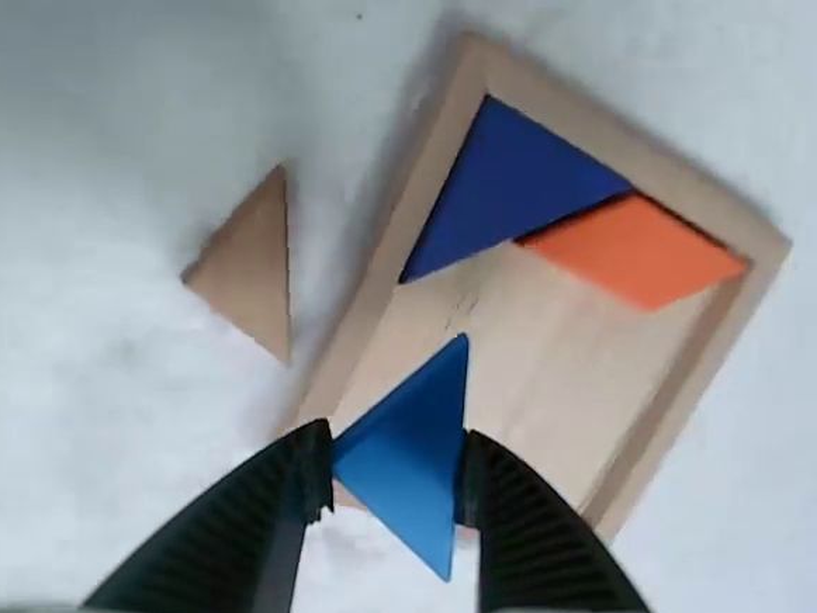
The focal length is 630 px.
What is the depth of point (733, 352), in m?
0.22
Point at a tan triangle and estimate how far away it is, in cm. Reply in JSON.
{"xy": [251, 266], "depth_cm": 15.4}
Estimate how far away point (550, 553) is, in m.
0.09
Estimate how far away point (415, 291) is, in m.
0.17
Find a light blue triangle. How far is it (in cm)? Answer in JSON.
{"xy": [409, 450], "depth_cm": 12.2}
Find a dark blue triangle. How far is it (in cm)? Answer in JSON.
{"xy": [516, 182], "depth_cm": 16.7}
